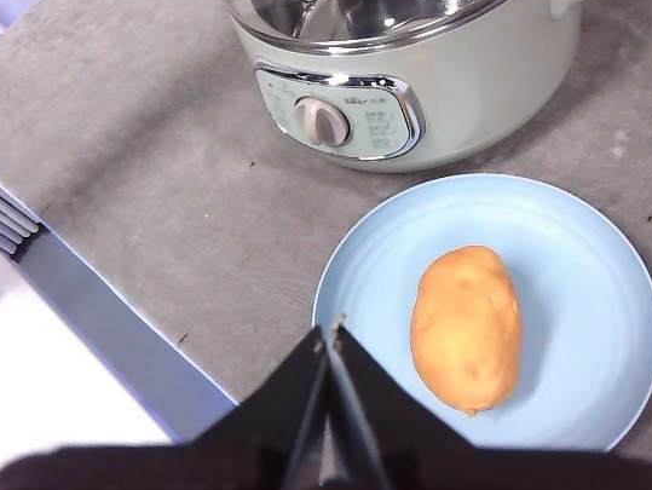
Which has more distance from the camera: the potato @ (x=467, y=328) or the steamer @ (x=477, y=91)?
steamer

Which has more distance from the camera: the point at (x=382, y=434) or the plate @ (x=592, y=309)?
plate @ (x=592, y=309)

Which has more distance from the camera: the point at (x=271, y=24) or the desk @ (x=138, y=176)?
desk @ (x=138, y=176)

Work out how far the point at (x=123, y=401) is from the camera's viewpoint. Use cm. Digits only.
39.9

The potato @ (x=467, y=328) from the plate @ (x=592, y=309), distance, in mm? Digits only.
94

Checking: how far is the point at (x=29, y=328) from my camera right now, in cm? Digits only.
45.7

